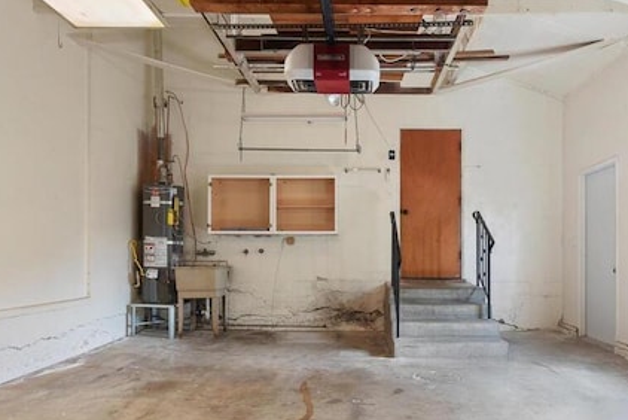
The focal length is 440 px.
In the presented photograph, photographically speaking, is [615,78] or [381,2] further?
[615,78]

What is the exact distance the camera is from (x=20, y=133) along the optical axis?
4.17 meters

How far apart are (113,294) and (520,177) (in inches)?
215

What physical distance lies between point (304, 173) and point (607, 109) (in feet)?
12.5

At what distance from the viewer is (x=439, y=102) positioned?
6150 millimetres

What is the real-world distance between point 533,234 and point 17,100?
19.5 feet

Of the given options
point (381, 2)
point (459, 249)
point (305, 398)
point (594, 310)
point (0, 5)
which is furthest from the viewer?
point (459, 249)

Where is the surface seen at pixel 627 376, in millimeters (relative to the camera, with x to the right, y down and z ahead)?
(2788, 1472, 3519)

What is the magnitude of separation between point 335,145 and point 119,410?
13.8 ft

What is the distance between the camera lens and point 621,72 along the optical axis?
449cm

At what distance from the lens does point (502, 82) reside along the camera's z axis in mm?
6037

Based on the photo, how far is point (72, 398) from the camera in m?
3.36

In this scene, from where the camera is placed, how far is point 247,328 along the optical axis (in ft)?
20.1

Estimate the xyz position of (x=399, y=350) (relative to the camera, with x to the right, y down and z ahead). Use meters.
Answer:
(0.88, 1.43, 4.31)

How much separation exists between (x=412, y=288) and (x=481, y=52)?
276cm

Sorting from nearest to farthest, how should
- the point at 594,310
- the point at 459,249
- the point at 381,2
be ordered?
1. the point at 381,2
2. the point at 594,310
3. the point at 459,249

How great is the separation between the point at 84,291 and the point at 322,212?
292 centimetres

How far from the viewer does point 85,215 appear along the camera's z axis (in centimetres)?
501

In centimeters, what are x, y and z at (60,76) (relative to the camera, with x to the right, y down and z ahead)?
(-243, -127, 471)

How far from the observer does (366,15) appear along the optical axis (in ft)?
9.40

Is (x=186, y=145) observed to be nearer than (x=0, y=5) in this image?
No

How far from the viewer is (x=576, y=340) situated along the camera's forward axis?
5045mm
